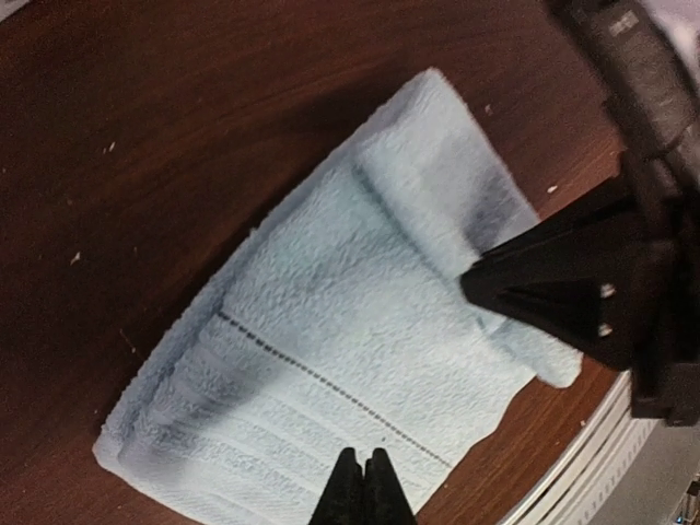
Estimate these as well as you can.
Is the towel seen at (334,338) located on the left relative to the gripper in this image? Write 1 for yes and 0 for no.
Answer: 1
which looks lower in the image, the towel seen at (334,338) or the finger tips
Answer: the finger tips
